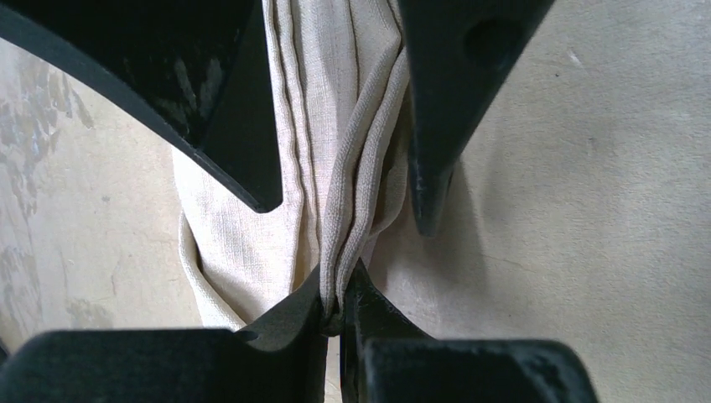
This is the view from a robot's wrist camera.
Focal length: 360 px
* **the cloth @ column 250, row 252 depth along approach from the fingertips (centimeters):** 2
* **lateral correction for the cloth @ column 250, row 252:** left
